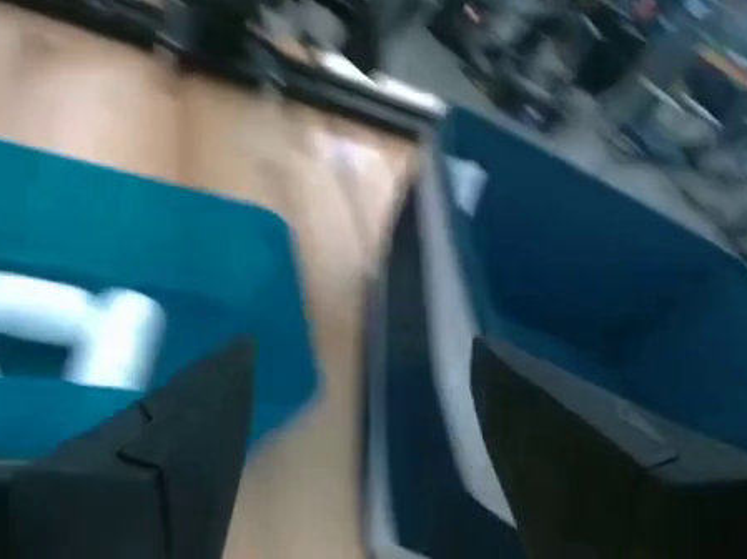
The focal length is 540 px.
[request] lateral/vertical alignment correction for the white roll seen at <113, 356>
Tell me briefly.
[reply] Adjust 10.5 cm left and 6.9 cm down.
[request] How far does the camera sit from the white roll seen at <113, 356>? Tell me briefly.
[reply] 24.1 cm.
